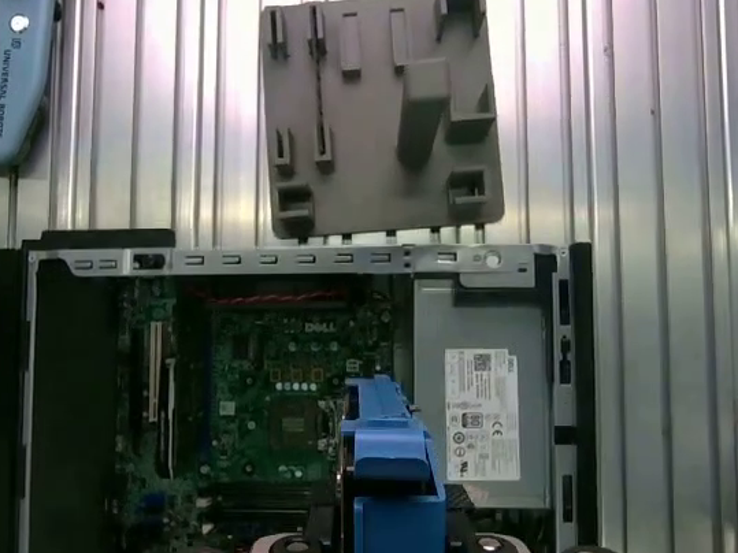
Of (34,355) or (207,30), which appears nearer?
(34,355)

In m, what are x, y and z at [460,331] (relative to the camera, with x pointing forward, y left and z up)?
(0.326, -0.055, -0.033)

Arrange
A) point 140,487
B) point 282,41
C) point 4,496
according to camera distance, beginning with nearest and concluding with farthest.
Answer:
1. point 4,496
2. point 140,487
3. point 282,41

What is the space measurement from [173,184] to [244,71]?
12.5cm

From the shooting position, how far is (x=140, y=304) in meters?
0.474

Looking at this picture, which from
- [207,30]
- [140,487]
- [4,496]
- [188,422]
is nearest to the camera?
[4,496]

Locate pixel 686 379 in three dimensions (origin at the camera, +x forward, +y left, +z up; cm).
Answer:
(47.4, -27.6, -9.0)

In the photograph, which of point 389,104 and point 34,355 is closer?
point 34,355

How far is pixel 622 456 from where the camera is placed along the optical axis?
1.534 feet

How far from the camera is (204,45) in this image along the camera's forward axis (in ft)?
1.696

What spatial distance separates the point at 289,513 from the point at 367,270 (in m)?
0.247

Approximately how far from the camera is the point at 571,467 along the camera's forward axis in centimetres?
30.7

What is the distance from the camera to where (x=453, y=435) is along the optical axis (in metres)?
0.320

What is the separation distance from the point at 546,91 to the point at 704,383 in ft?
0.966

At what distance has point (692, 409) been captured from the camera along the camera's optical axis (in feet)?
1.544

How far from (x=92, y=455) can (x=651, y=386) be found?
1.540 feet

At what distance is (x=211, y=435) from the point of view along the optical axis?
1.511 feet

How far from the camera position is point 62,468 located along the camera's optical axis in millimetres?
358

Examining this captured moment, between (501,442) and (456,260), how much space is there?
0.111 metres

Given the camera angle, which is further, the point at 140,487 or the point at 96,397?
the point at 140,487

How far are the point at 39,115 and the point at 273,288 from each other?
0.324m

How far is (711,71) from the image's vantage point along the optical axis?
0.506 m

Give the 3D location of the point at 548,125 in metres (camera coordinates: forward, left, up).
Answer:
(0.503, -0.162, 0.137)
